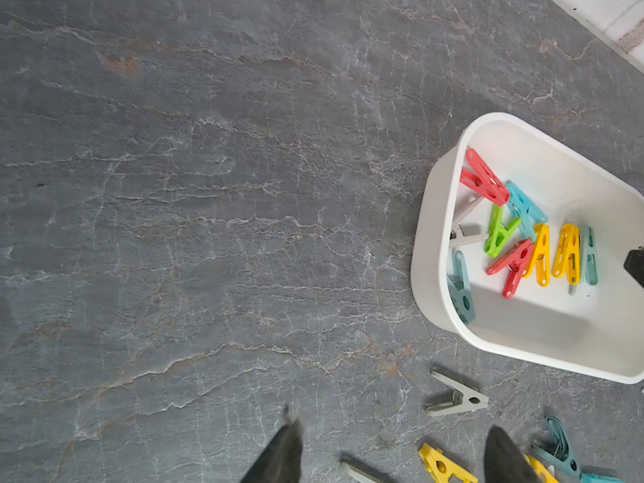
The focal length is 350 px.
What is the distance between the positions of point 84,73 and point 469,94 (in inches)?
11.36

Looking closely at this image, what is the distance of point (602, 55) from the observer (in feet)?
1.258

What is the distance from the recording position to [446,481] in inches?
9.76

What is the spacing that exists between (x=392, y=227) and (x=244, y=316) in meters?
0.124

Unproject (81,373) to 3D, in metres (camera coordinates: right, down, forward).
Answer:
(-0.123, 0.066, 0.213)

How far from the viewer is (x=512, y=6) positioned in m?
0.345

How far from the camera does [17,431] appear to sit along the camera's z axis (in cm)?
20.4

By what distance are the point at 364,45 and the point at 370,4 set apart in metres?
0.038

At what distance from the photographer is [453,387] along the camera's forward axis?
10.23 inches

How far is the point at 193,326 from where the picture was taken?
0.754 feet

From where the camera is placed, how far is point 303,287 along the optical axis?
0.820 ft

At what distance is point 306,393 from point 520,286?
21.0cm

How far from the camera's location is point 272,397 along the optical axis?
0.236m

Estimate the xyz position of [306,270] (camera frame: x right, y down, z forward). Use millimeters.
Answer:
(-8, 19, 252)

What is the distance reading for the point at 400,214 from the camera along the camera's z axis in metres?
0.278

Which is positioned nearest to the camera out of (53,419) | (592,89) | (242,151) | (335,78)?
(53,419)

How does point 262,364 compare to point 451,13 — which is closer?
point 262,364

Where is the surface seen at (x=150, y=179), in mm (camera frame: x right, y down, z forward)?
(-99, -35, 233)

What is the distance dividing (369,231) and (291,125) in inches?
3.62

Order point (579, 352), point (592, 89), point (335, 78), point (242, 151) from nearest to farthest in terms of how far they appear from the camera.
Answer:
1. point (242, 151)
2. point (335, 78)
3. point (579, 352)
4. point (592, 89)

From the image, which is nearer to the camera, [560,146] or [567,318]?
[560,146]

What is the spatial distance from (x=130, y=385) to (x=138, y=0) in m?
0.217

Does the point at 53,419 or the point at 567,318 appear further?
the point at 567,318
